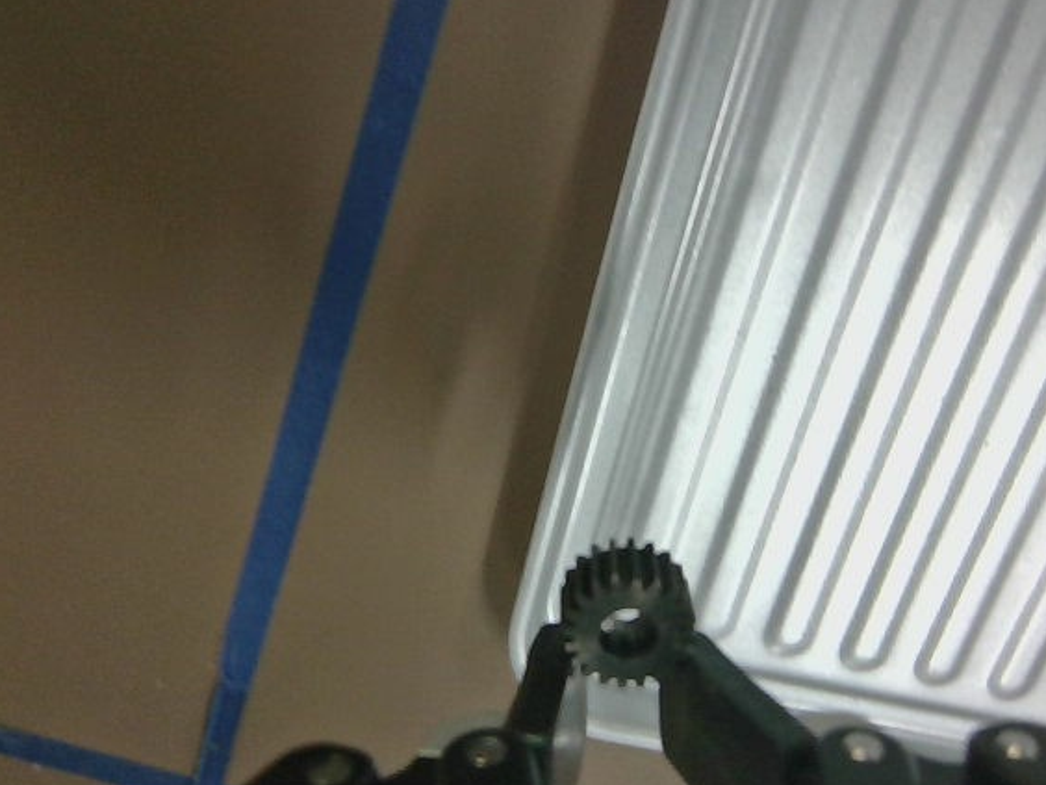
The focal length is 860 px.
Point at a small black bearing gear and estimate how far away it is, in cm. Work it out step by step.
Pixel: (627, 615)
Edges: (611, 542), (642, 680)
Span in the image = sqrt((642 - 611)^2 + (680 - 542)^2) = 141 px
Physical span: about 2.4 cm
Distance = focal length * physical span / span in the image = 860 * 2.4 / 141 = 14.6 cm
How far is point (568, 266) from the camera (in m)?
0.179
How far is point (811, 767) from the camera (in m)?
0.105
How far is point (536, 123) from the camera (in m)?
0.169
